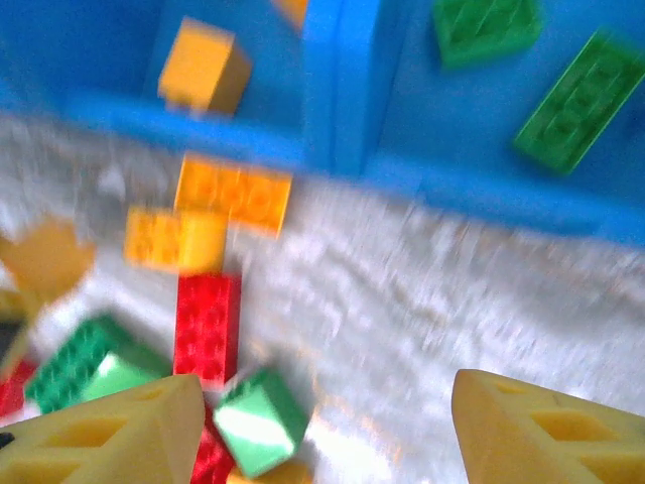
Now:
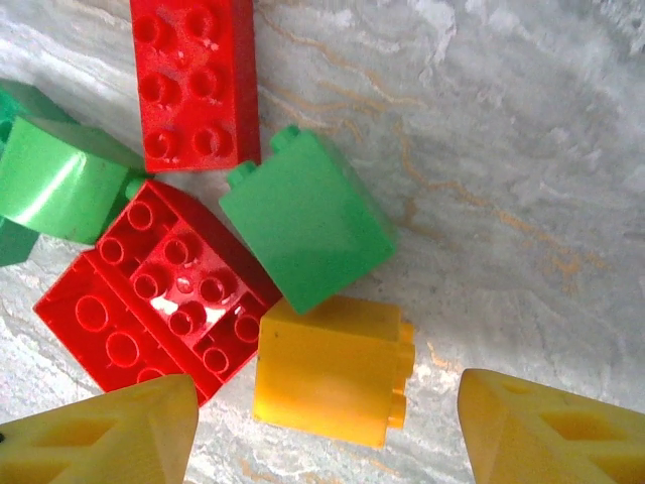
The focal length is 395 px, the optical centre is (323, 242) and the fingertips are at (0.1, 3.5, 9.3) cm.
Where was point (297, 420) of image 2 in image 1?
out of view
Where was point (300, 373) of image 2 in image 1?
out of view
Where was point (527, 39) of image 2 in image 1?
[377, 331]
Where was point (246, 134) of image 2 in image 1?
[229, 366]
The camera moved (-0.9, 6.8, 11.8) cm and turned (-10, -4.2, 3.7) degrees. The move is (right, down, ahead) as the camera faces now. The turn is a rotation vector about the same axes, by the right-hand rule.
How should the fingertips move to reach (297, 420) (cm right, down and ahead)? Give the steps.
Same point in image 1: out of view, so can't triangulate
Depth by eye ≈ 10.9 cm
Right of the camera = (x − centre x) × depth ÷ focal length = (297 − 323) × 10.9 ÷ 395 = -0.7 cm
Down from the camera = (y − centre y) × depth ÷ focal length = (420 − 242) × 10.9 ÷ 395 = 4.9 cm
Offset = (right, down, depth) − fingertips = (-0.7, 4.9, 10.9) − (0.1, 3.5, 9.3) = (-0.8, 1.4, 1.6) cm
Would the fingertips close on that exact spot? no
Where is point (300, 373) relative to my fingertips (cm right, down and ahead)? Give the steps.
Same point in image 1: out of view, so can't triangulate
Depth by eye ≈ 10.7 cm
Right of the camera = (x − centre x) × depth ÷ focal length = (300 − 323) × 10.7 ÷ 395 = -0.6 cm
Down from the camera = (y − centre y) × depth ÷ focal length = (373 − 242) × 10.7 ÷ 395 = 3.5 cm
Offset = (right, down, depth) − fingertips = (-0.6, 3.5, 10.7) − (0.1, 3.5, 9.3) = (-0.7, 0.0, 1.4) cm
Would the fingertips close on that exact spot? maybe
